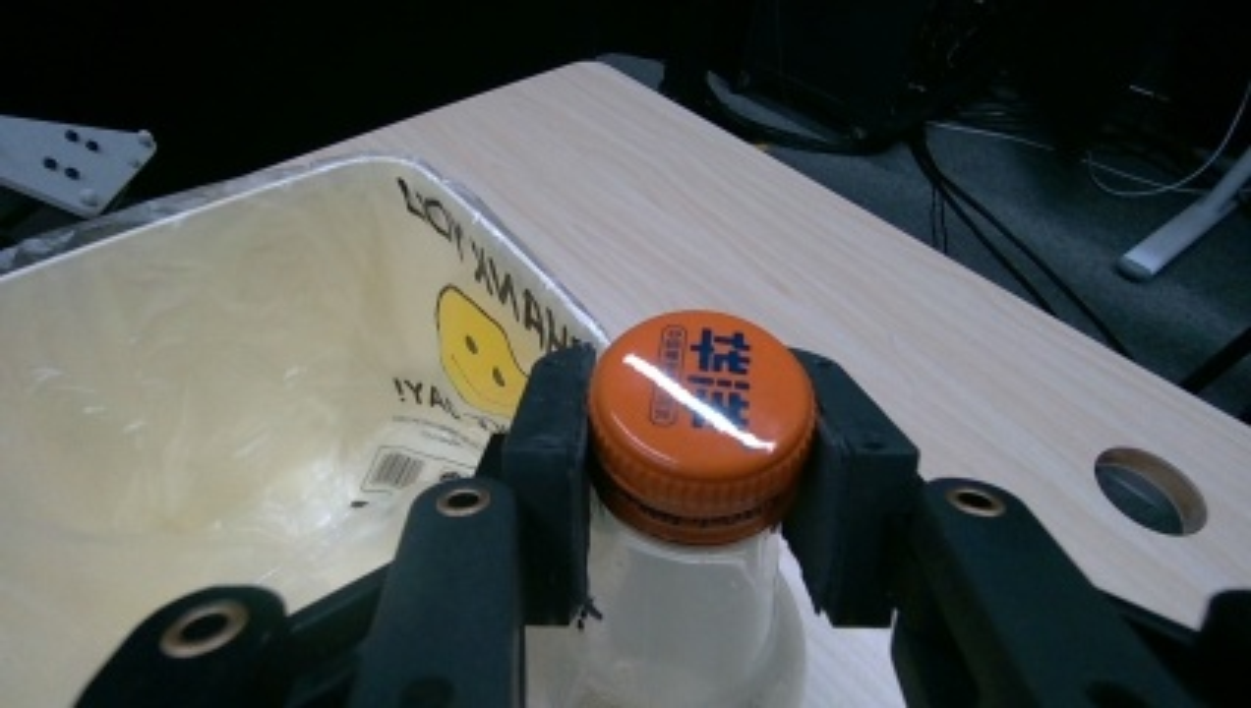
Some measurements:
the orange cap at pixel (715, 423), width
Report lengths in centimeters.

2.8 centimeters

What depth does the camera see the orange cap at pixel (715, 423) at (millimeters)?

80 millimeters

